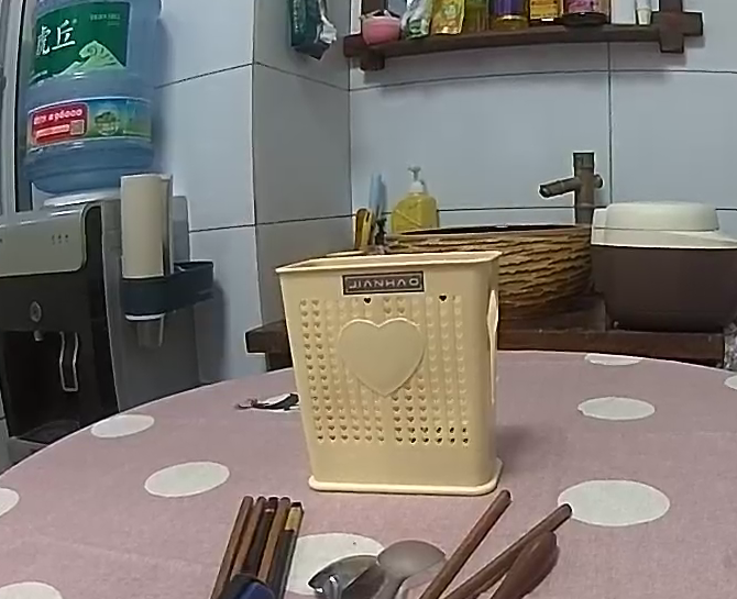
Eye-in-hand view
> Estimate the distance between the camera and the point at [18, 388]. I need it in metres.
about 1.191 meters
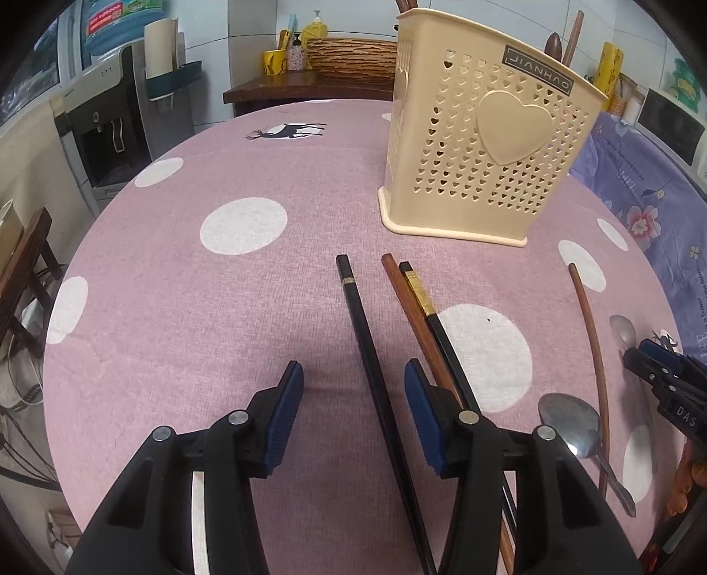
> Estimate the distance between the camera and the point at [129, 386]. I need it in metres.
about 0.110 meters
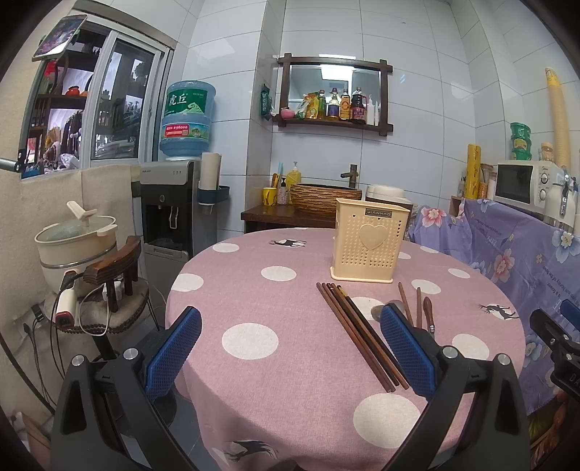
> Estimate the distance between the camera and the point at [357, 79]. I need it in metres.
about 1.166 meters
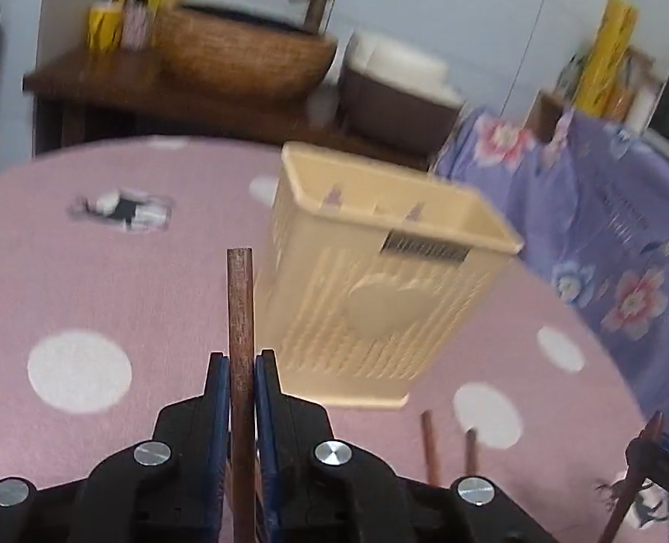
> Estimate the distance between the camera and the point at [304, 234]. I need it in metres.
about 0.223 meters
